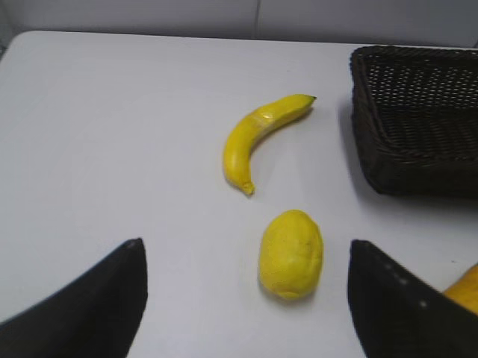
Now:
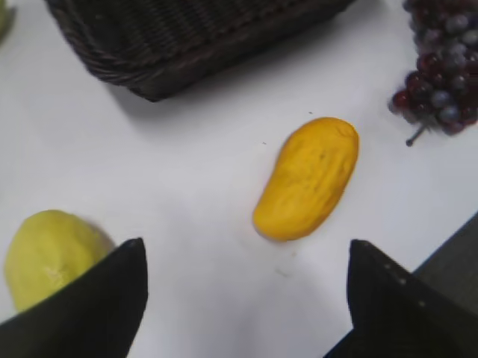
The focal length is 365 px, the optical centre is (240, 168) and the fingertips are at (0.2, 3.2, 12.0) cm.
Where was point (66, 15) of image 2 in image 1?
[371, 114]
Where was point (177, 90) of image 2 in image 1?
[400, 191]
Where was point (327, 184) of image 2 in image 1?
out of view
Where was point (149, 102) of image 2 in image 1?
[375, 193]
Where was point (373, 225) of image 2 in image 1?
out of view
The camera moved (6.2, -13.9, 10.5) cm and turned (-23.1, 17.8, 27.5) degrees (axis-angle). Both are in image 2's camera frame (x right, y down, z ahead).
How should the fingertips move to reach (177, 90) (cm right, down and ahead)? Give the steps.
Match in image 1: (400, 191)
Lens distortion: small
Without the rotation = (400, 191) rotated by (23.1, -17.8, -27.5) degrees = (245, -5)
Shift in y = -5 − 90 = -95 px
Pixels from centre = -5 − 168 = -173 px
Depth = (focal length × move down − pixels from centre × move ahead) / shift = (365 × (-13.9) − (-173) × 10.5) / (-95) = (-5073.5 − (-1816.5)) / (-95) = -3257 / (-95) = 34.3 cm
Right of the camera = (x − centre x) × depth / focal length = (177 − 240) × 34.3 / 365 = -5.9 cm
Down from the camera = (y − centre y) × depth / focal length = (90 − 168) × 34.3 / 365 = -7.3 cm
From the fingertips = (right, down, depth) − fingertips = (-5.9, -7.3, 34.3) − (0.2, 3.2, 12.0) = (-6.1, -10.5, 22.3) cm
If I closed now, would that point be between the fingertips? no
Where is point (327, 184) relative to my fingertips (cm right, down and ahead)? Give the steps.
Match in image 1: out of view, so can't triangulate
Depth ≈ 29.5 cm
Right of the camera = (x − centre x) × depth / focal length = (327 − 240) × 29.5 / 365 = 7.0 cm
Down from the camera = (y − centre y) × depth / focal length = (184 − 168) × 29.5 / 365 = 1.3 cm
From the fingertips = (right, down, depth) − fingertips = (7.0, 1.3, 29.5) − (0.2, 3.2, 12.0) = (6.8, -1.9, 17.5) cm
If I closed now, would that point be between the fingertips? no
